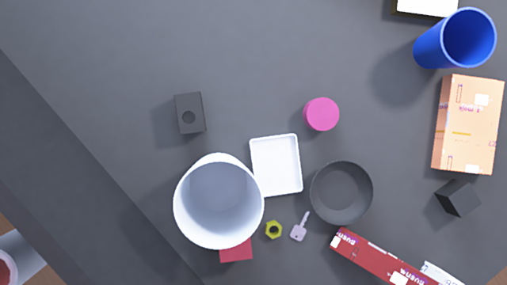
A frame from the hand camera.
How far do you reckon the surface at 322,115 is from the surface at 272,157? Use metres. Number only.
0.11
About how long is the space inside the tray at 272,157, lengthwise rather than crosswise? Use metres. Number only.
0.09
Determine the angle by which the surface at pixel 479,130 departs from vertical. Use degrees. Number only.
90
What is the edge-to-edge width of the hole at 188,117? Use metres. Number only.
0.02
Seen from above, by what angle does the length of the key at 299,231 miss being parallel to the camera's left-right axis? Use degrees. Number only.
63
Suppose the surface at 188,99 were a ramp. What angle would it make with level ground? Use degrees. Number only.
0
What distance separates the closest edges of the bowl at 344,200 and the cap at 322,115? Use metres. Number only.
0.05
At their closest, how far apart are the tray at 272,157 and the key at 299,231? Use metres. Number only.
0.04
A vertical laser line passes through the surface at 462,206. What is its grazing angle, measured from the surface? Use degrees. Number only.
90
